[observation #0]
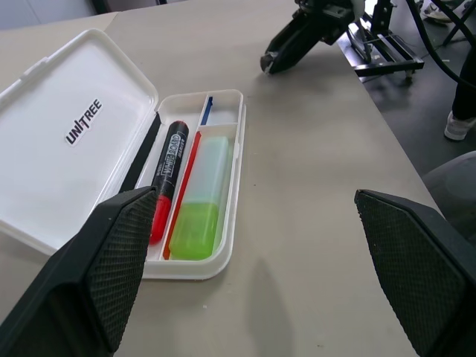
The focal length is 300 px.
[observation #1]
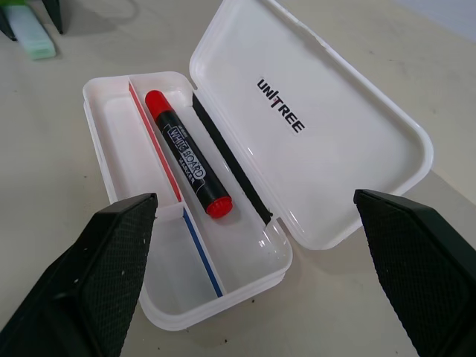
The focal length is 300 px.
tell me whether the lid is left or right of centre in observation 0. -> Left
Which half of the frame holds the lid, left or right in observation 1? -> Right
